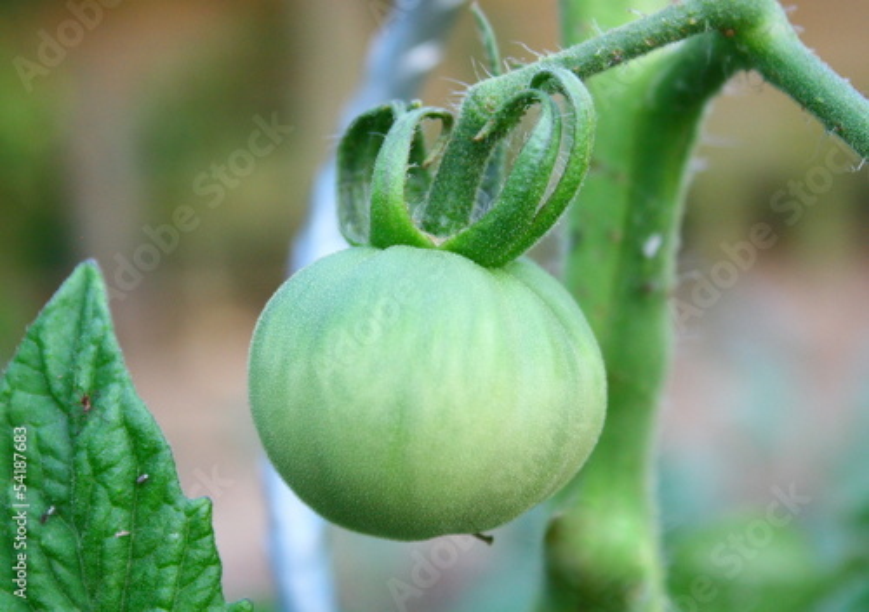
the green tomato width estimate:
5.0 centimetres
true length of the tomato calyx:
3.8 centimetres
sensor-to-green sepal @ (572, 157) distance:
23.7 centimetres
